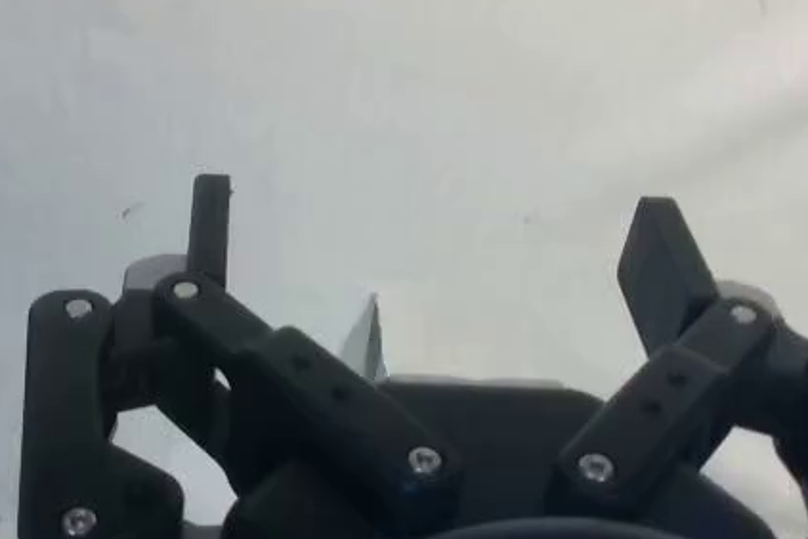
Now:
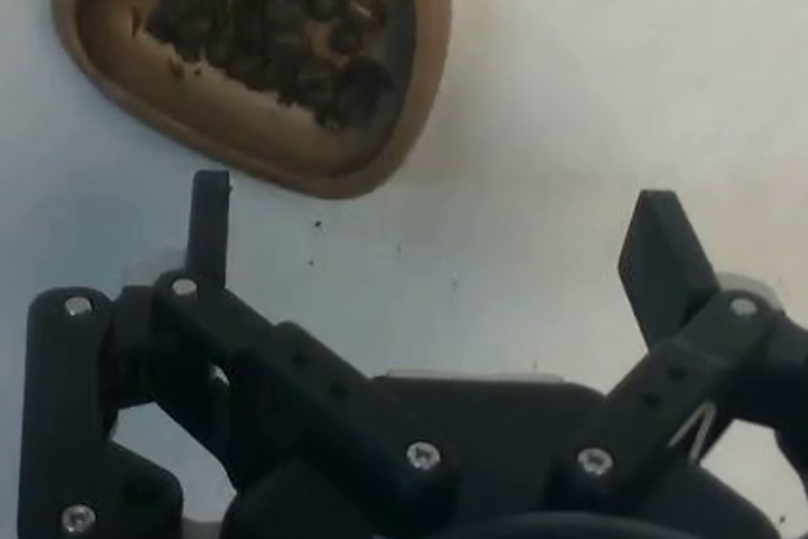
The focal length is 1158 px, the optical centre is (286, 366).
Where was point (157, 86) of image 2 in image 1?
out of view
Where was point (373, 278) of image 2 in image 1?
out of view
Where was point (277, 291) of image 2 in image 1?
out of view
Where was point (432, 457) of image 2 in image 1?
moved
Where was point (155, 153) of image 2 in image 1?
out of view
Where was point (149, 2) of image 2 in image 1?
out of view
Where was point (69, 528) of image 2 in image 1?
moved
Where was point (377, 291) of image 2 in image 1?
out of view
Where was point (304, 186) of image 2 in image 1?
out of view
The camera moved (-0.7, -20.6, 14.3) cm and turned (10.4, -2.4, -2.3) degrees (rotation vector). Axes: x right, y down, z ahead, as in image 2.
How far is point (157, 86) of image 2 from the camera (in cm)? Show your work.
Same point in image 1: out of view, so can't triangulate
Estimated depth ≈ 29.8 cm
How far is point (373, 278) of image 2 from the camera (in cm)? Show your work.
Same point in image 1: out of view, so can't triangulate
Estimated depth ≈ 33.4 cm
